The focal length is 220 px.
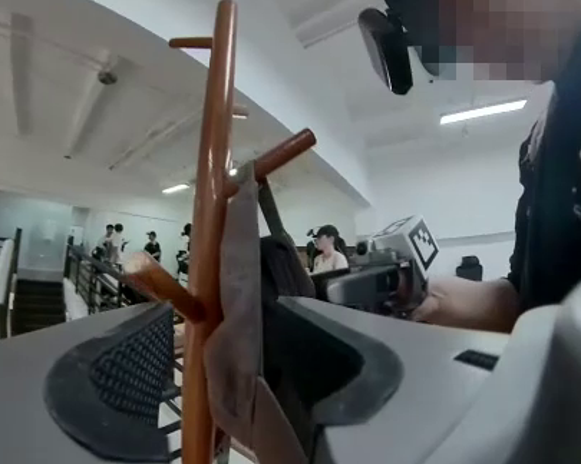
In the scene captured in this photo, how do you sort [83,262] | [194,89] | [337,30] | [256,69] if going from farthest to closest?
[83,262] → [337,30] → [256,69] → [194,89]

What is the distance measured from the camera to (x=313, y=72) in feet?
6.408

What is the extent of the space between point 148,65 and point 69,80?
106.73 inches

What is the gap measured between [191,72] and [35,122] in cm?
440.9

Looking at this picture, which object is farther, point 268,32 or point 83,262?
point 83,262

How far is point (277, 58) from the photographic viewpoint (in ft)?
4.471

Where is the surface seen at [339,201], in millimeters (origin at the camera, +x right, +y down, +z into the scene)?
(944, -573, 4230)

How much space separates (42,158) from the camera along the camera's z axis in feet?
8.054

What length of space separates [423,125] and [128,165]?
6.209m

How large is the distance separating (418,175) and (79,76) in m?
5.350

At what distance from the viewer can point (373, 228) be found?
3.852 metres

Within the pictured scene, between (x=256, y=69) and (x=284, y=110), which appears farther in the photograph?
(x=284, y=110)

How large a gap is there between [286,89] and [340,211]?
3.047 meters

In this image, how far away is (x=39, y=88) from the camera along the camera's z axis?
1.284m

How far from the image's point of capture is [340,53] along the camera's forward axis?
6.471ft

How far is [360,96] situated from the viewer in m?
2.683

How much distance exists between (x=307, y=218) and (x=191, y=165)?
114.42 inches

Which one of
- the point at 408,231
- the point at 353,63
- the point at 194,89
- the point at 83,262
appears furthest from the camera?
the point at 83,262

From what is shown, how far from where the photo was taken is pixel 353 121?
318.9 cm

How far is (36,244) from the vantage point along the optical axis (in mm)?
2822

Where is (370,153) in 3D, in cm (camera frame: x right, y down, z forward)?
(153.3, -138.6, 390.0)

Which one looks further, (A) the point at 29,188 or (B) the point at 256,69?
(A) the point at 29,188

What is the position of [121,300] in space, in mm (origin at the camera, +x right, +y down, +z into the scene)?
(-1583, 743, 1687)
